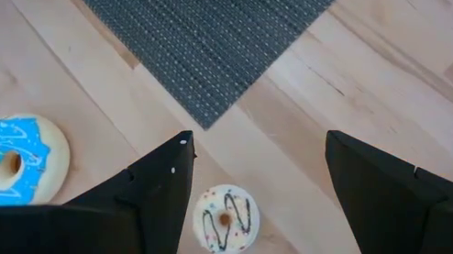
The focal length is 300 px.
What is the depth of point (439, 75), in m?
0.233
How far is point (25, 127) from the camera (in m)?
0.238
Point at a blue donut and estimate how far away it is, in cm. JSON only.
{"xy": [12, 134], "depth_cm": 23.7}
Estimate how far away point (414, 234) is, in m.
0.063
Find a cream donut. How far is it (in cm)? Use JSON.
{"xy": [226, 214], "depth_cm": 22.3}
